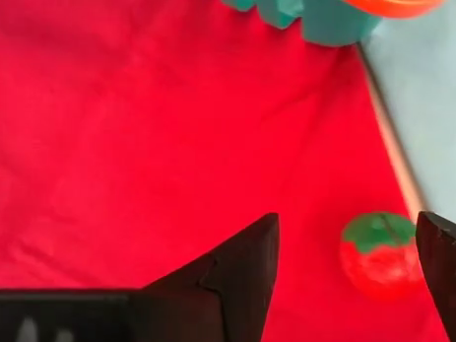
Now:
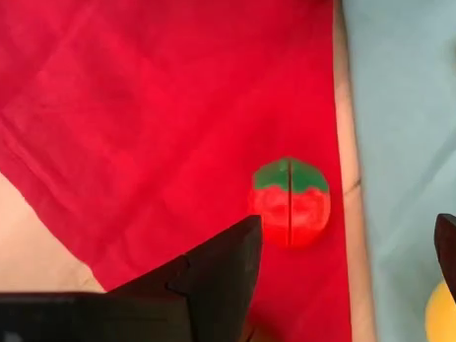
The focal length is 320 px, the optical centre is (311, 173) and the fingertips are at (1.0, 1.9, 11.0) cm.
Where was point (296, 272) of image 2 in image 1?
[397, 321]
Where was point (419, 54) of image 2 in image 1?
[442, 83]
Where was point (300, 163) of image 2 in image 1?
[385, 215]
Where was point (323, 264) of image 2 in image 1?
[421, 312]
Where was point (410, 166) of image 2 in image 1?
out of view
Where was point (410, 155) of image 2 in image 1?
out of view
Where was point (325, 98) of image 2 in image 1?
[376, 141]
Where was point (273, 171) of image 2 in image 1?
[366, 231]
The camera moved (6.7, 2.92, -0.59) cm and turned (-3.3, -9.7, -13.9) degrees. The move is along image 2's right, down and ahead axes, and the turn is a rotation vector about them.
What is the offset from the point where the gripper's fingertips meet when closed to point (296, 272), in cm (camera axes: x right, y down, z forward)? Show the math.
Same point in image 1: (397, 321)
Lens distortion: small
With the camera's turn undone = (397, 321) rotated by (3.3, 9.7, 13.9) degrees = (417, 329)
Parallax in x = 417 - 296 = 121 px
Pixels from centre = 417 - 311 = 106 px
Depth = (focal length · move right - pixels from centre · move ahead) / parallax = (320 · 6.7 - 106 · (-0.59)) / 121 = (2144 - (-62.54)) / 121 = 2206.54 / 121 = 18.2 cm
Right of the camera = (x - centre x) · depth / focal length = (296 - 311) · 18.2 / 320 = -0.9 cm
Down from the camera = (y - centre y) · depth / focal length = (272 - 173) · 18.2 / 320 = 5.6 cm
From the fingertips = (right, down, depth) - fingertips = (-0.9, 5.6, 18.2) - (1.0, 1.9, 11.0) = (-1.9, 3.7, 7.2) cm
Between the fingers? no
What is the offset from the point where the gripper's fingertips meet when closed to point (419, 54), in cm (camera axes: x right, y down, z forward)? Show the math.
Same point in image 1: (442, 83)
Lens distortion: small
With the camera's turn undone = (442, 83) rotated by (3.3, 9.7, 13.9) degrees = (536, 98)
Parallax in x = 536 - 419 = 117 px
Pixels from centre = 536 - 311 = 225 px
Depth = (focal length · move right - pixels from centre · move ahead) / parallax = (320 · 6.7 - 225 · (-0.59)) / 117 = (2144 - (-132.75)) / 117 = 2276.75 / 117 = 19.5 cm
Right of the camera = (x - centre x) · depth / focal length = (419 - 311) · 19.5 / 320 = 6.6 cm
Down from the camera = (y - centre y) · depth / focal length = (54 - 173) · 19.5 / 320 = -7.3 cm
From the fingertips = (right, down, depth) - fingertips = (6.6, -7.3, 19.5) - (1.0, 1.9, 11.0) = (5.6, -9.2, 8.5) cm
Between the fingers? no
